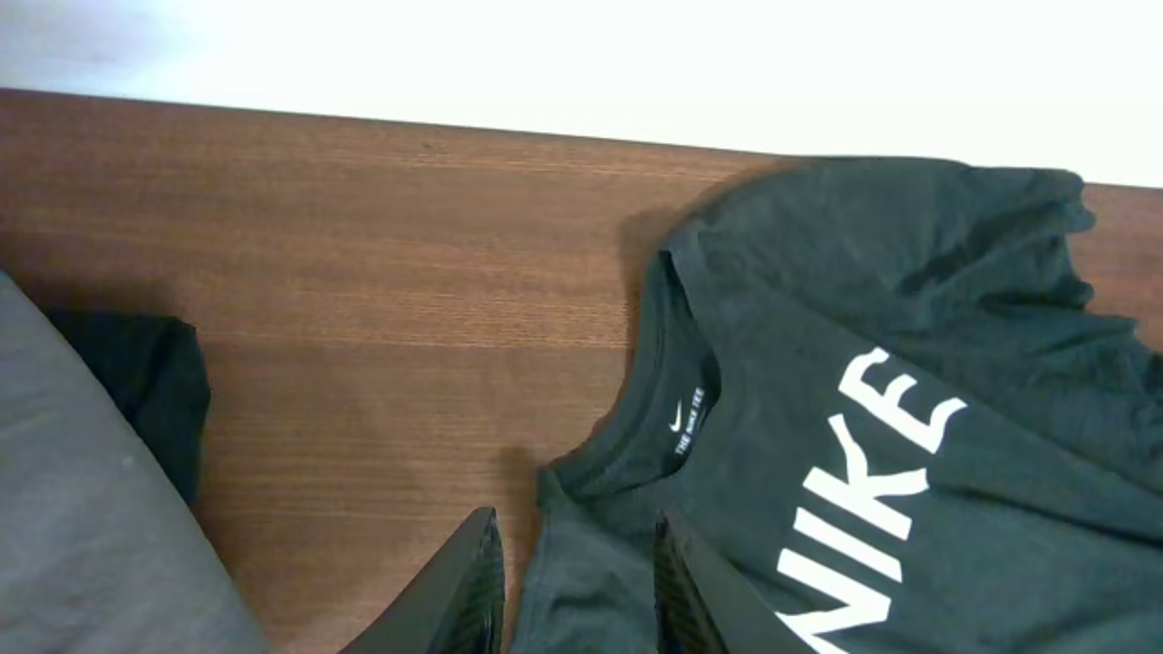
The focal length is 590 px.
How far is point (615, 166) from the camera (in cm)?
40.8
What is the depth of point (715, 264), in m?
0.399
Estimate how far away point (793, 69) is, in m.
0.346
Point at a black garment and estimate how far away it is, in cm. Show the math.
Location: (139, 351)
Endpoints: (118, 406), (198, 346)
Size in pixels = sqrt((198 - 118)**2 + (406 - 346)**2) = 100 px
Real size ~ 4.7 cm
Distance from the camera = focal length * real size / size in pixels = 590 * 4.7 / 100 = 27.7 cm
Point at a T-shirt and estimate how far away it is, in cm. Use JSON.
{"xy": [885, 418], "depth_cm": 40.7}
